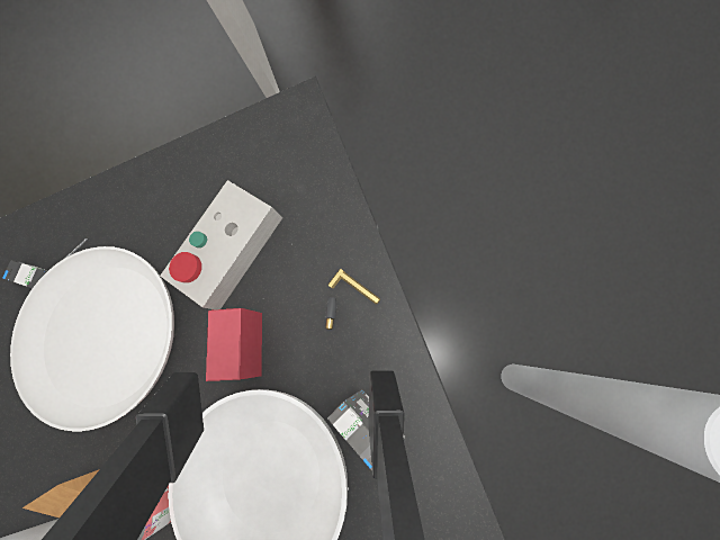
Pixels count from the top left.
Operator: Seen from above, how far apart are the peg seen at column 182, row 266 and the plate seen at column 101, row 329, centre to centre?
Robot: ~16.1 centimetres.
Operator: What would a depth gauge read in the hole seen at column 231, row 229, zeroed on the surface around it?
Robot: ~1.9 centimetres.
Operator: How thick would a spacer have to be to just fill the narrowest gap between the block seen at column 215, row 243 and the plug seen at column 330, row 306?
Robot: ~12.1 centimetres.
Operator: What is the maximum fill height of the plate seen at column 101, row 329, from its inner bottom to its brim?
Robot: ~2.4 centimetres.
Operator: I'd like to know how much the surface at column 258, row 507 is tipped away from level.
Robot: ~0 deg.
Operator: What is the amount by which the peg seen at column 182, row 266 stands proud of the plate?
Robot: ~1.1 centimetres.
